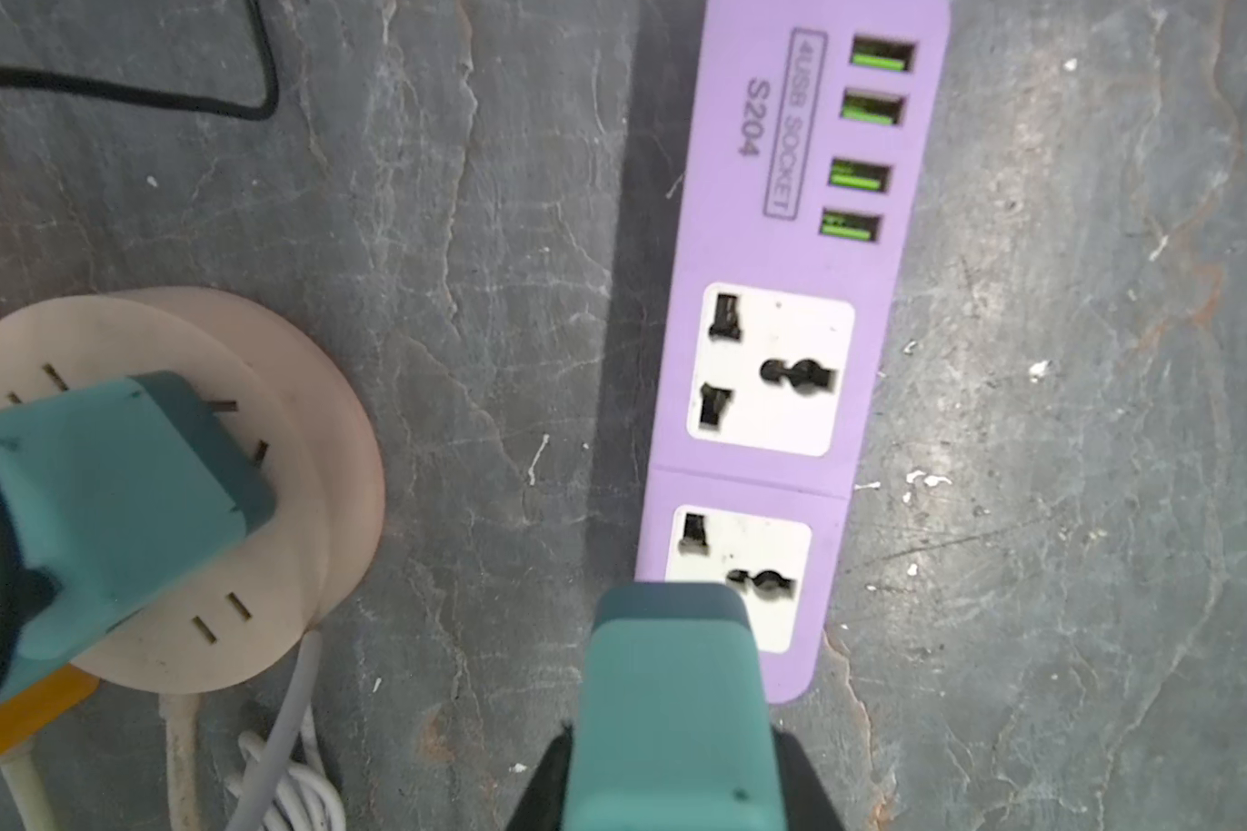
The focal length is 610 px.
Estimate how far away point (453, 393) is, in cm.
17.3
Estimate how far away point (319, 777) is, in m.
0.188
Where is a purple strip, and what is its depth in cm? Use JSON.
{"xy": [791, 311], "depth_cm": 13.3}
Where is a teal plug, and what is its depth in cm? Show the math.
Position in the image: (672, 737)
Opposite edges: (568, 766), (779, 766)
Size in the image = 779 - 568 = 211 px
Real size ~ 2.5 cm
Distance from the camera = focal length * real size / size in the image = 610 * 2.5 / 211 = 7.2 cm
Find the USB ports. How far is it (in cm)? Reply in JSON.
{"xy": [861, 176], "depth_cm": 13.1}
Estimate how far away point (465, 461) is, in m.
0.178
